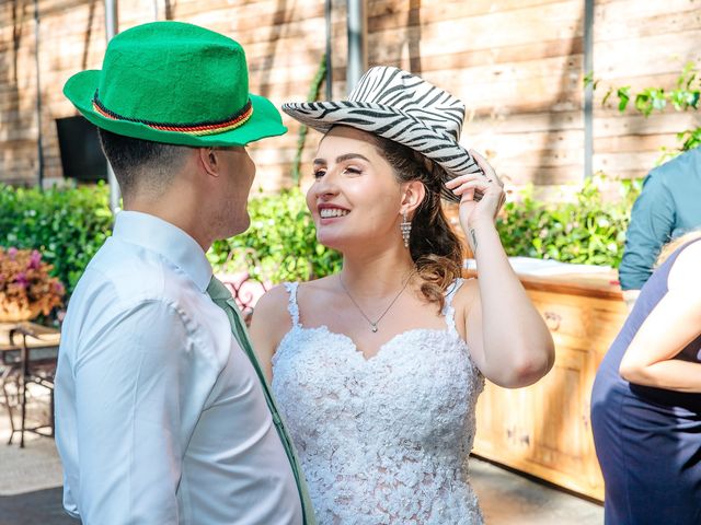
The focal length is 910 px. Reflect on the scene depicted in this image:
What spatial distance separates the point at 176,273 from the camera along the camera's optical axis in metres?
1.43

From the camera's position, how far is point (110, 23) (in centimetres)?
790

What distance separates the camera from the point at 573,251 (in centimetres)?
559

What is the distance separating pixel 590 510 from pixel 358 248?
288cm

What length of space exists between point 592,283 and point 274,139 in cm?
535

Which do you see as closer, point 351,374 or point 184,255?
point 184,255

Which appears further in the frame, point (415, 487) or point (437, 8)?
point (437, 8)

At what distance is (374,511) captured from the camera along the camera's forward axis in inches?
82.3

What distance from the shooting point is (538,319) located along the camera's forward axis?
202 centimetres

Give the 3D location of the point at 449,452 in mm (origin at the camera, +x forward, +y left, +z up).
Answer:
(2178, -236, -453)

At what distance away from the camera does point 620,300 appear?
13.8 feet

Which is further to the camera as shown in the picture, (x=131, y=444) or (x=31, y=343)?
(x=31, y=343)

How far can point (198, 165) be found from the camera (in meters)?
1.48

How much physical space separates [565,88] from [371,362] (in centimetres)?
507

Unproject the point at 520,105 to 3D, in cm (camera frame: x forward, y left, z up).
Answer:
(707, -132, 122)

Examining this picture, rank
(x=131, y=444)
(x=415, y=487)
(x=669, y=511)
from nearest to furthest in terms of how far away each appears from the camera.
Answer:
(x=131, y=444) < (x=415, y=487) < (x=669, y=511)

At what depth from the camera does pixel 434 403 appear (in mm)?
2117

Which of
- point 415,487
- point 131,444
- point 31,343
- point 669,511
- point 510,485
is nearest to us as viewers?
point 131,444

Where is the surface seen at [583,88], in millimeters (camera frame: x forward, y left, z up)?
(6613, -1685, 1265)

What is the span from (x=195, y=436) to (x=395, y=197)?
1.04 metres

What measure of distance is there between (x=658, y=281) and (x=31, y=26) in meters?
12.1

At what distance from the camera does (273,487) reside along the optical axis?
1.45m

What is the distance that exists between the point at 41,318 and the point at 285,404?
762 cm
